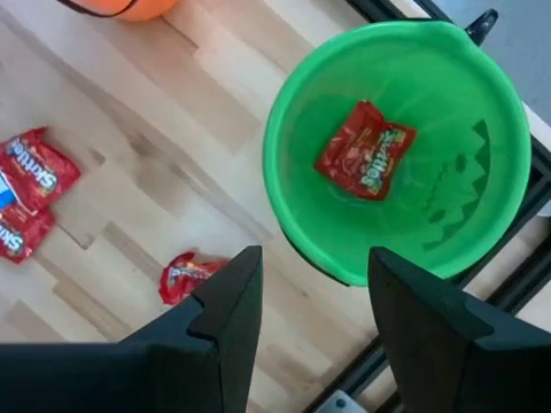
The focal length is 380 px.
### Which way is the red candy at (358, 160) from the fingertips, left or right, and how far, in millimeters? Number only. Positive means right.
+53

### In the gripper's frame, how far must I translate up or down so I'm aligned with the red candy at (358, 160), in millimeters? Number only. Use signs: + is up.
-29

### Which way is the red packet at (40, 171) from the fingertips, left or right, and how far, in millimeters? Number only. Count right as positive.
-253

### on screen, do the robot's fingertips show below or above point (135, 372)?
Above

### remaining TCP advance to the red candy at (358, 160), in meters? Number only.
0.25

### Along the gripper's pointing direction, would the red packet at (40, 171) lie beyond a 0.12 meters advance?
Yes

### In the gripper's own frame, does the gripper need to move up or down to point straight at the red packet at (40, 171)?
down

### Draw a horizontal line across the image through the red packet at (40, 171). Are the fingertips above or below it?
Below

